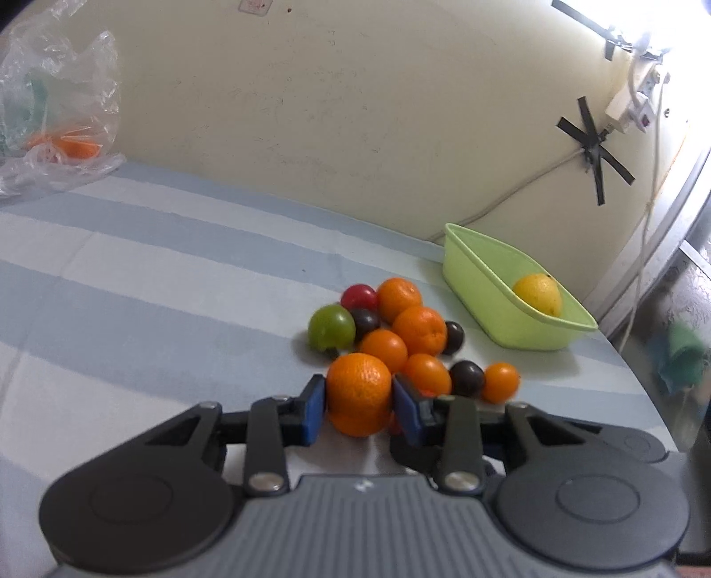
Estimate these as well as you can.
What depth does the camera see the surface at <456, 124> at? approximately 351 mm
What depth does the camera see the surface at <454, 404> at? approximately 100 mm
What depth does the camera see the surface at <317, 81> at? approximately 297 mm
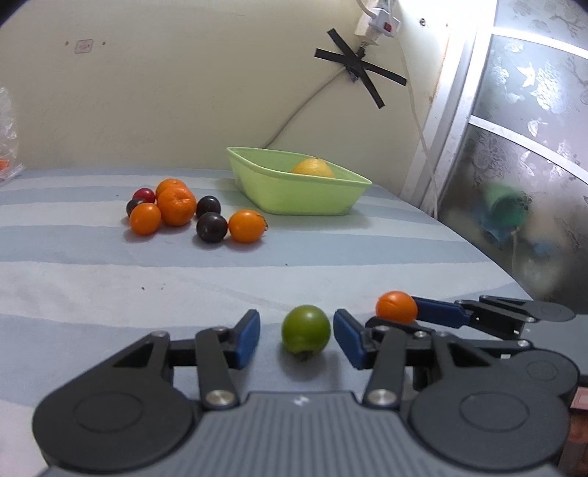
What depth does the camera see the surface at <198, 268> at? approximately 199 mm
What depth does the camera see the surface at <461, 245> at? approximately 397 mm
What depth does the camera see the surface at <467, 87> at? approximately 480 mm
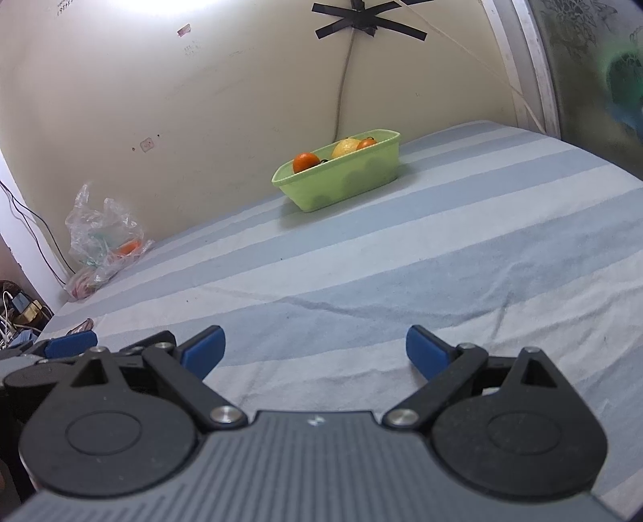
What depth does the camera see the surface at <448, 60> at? approximately 412 mm
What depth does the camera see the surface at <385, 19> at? approximately 382 mm
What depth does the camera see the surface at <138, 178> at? approximately 571 mm
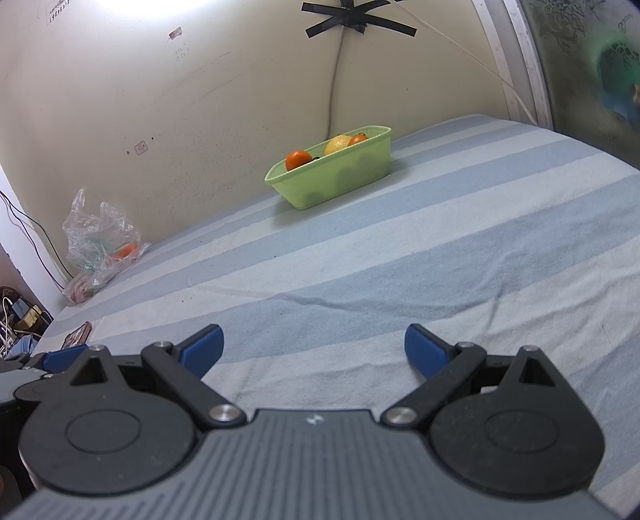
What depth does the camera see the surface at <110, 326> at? approximately 335 mm
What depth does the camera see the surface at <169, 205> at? approximately 598 mm
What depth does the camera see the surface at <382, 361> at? approximately 140 mm
